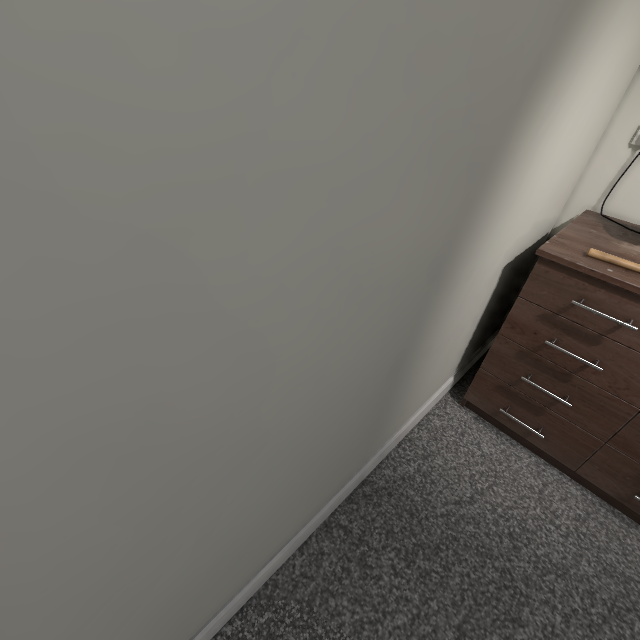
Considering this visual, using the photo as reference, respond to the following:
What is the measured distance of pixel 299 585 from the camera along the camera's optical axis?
1025mm

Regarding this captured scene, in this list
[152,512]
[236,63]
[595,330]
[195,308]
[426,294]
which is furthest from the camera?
[595,330]

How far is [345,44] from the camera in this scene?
321mm

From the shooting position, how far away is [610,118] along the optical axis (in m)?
1.271

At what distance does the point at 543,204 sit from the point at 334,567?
1363 millimetres

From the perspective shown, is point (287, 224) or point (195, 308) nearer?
point (195, 308)

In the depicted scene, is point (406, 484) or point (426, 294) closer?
point (426, 294)

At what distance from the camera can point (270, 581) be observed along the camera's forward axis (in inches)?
40.41

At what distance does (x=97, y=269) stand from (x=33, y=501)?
240 mm

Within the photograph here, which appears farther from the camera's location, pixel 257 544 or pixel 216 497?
pixel 257 544

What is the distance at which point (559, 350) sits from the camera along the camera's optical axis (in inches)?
44.73

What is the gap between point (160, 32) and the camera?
0.221 meters

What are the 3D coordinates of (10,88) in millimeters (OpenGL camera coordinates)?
(-165, 124, -187)

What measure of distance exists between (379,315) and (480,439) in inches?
42.92

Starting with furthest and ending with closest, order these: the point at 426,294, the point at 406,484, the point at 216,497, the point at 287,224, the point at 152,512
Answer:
the point at 406,484
the point at 426,294
the point at 216,497
the point at 152,512
the point at 287,224

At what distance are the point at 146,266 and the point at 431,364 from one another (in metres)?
1.073

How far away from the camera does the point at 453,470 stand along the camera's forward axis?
1.349m

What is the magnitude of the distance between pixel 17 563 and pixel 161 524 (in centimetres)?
17.7

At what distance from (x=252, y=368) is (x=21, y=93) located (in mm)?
345

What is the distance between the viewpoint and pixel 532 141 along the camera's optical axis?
806 millimetres

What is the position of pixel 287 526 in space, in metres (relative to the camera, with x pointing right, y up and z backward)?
(-0.088, -0.561, -0.951)

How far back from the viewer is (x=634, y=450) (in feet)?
3.718

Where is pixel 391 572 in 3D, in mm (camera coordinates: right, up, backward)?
(219, -772, -1070)
